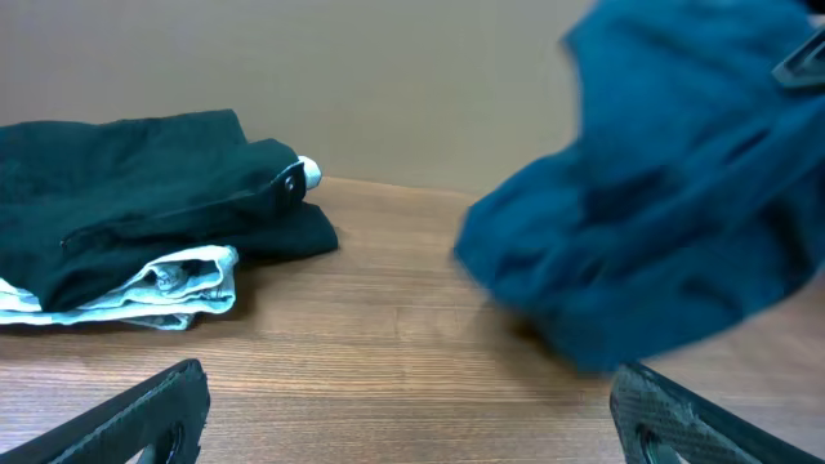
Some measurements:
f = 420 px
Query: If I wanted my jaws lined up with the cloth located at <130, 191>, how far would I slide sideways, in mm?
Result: 220 to the left
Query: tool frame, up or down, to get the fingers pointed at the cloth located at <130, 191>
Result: down
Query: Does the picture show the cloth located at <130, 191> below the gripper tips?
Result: no
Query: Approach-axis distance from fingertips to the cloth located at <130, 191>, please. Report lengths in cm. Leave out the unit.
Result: 23.3
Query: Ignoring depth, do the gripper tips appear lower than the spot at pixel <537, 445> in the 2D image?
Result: no
